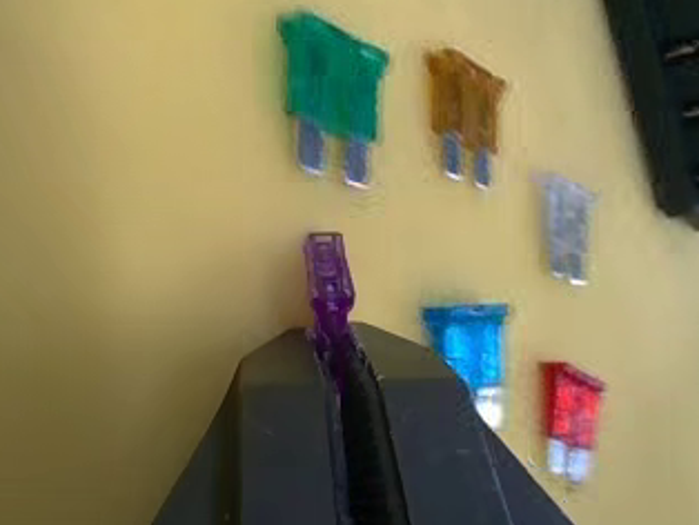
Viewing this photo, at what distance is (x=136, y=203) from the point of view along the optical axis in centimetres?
9.1

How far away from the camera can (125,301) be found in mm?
87

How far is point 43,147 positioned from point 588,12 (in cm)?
17.4

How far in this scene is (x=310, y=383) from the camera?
0.257 feet

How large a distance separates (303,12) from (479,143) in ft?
0.159

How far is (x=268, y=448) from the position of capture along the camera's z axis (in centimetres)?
7.0

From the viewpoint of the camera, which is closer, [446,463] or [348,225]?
[446,463]

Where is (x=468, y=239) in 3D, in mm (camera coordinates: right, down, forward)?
(19, -4, 148)

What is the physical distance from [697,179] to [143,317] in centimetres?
18.6

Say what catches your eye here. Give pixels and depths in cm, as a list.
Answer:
- purple fuse (326, 288): 10.2 cm

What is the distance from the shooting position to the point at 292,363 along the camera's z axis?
0.085 m

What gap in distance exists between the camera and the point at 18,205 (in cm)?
8.0

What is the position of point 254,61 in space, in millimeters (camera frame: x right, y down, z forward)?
(-12, -25, 110)

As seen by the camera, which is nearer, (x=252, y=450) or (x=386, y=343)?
(x=252, y=450)

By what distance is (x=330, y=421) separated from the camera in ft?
0.241

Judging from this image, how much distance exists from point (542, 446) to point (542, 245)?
3.8cm

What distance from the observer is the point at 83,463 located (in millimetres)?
80

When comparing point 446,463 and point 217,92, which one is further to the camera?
point 217,92
